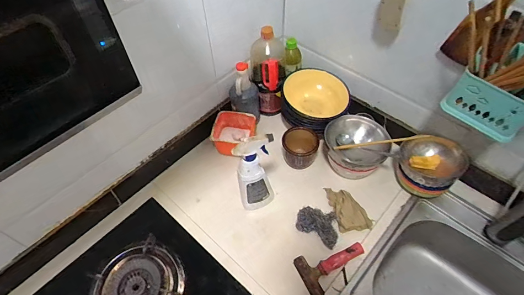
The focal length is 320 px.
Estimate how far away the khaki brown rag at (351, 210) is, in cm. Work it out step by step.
Edges: (323, 188), (371, 228)
Actual span ≈ 16.0 cm
Span in the image = √((371 − 323)² + (228 − 188)²) = 62 px
Distance = focal length × actual span ÷ span in the image = 320 × 16.0 ÷ 62 = 82.6 cm
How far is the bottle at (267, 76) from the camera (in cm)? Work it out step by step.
Edges: (265, 25), (269, 115)
Actual span ≈ 26.5 cm
Span in the image = √((269 − 265)² + (115 − 25)²) = 90 px
Distance = focal length × actual span ÷ span in the image = 320 × 26.5 ÷ 90 = 94.2 cm
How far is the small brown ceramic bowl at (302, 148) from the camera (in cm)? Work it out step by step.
Edges: (300, 127), (300, 169)
Actual span ≈ 11.9 cm
Span in the image = 169 − 127 = 42 px
Distance = focal length × actual span ÷ span in the image = 320 × 11.9 ÷ 42 = 90.7 cm
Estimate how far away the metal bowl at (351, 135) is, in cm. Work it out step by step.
Edges: (324, 138), (390, 138)
Actual span ≈ 17.7 cm
Span in the image = 390 − 324 = 66 px
Distance = focal length × actual span ÷ span in the image = 320 × 17.7 ÷ 66 = 85.8 cm
